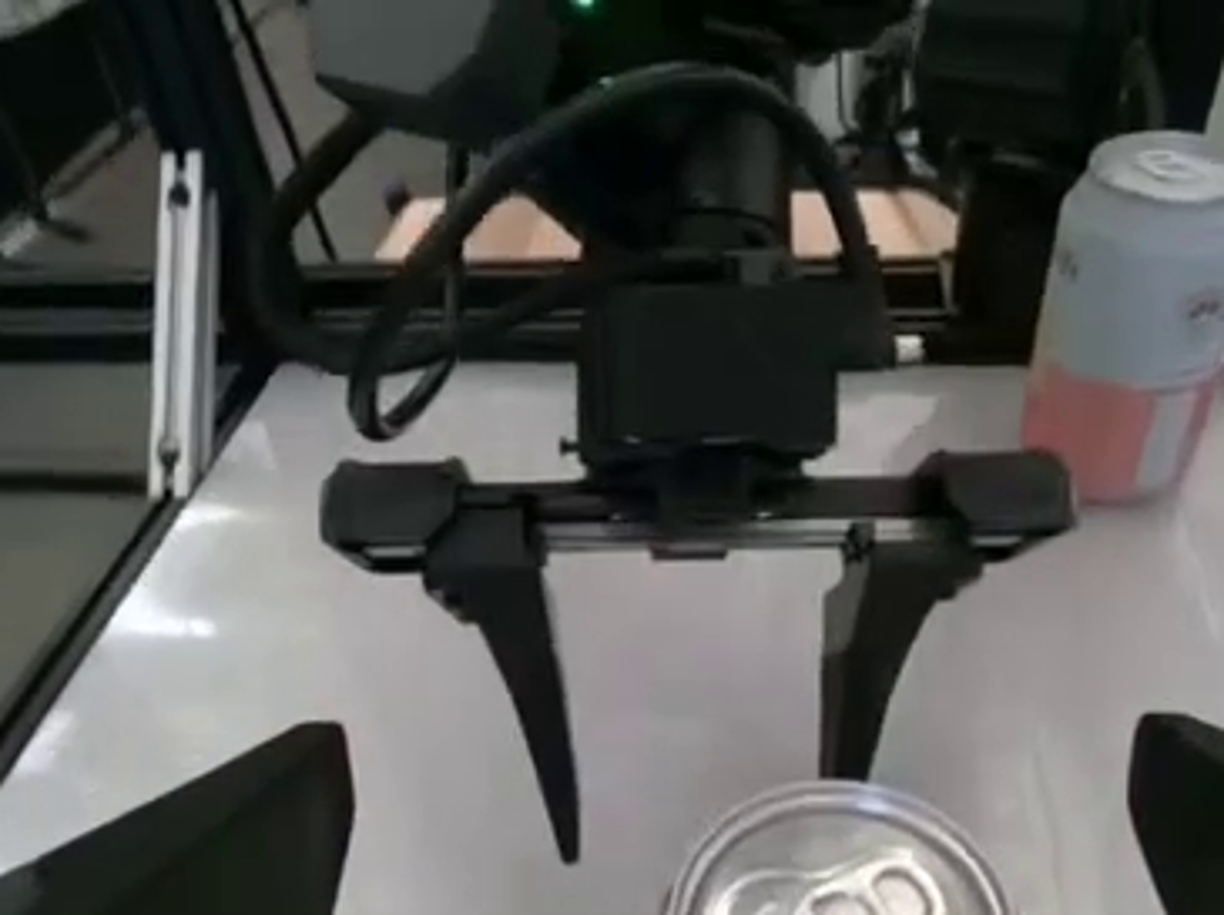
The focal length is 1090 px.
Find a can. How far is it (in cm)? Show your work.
Pixel: (1161, 229)
Edges: (1094, 501), (1187, 131)
Size in pixels = √((1187 - 1094)² + (501 - 131)²) = 382 px
Actual size ≈ 12.9 cm
Distance from the camera = focal length × actual size / size in pixels = 1090 × 12.9 / 382 = 36.8 cm
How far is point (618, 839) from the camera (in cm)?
32.5
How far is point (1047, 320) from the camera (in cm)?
38.9
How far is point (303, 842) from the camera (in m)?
0.094
